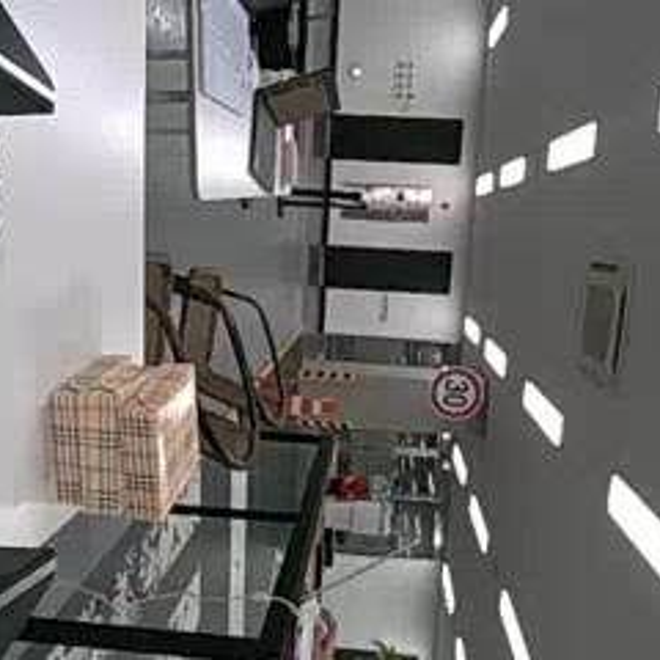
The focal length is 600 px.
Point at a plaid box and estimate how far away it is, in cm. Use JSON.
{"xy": [125, 422], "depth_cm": 46.8}
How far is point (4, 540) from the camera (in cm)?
43.1
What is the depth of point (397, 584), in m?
9.866
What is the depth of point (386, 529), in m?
1.722
